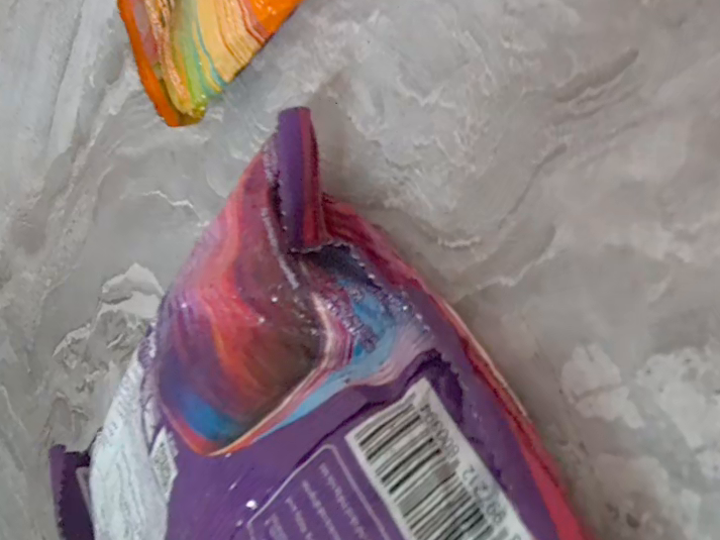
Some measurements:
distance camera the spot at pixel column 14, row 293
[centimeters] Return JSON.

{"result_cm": 35.6}

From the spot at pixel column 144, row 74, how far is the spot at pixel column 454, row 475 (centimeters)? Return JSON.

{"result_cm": 14.8}

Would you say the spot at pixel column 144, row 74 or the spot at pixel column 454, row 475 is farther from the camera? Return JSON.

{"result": "spot at pixel column 144, row 74"}

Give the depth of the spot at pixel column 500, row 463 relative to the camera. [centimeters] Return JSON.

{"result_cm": 11.6}

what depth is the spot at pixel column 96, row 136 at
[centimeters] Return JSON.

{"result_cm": 28.4}

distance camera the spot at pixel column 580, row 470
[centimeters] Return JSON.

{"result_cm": 11.7}

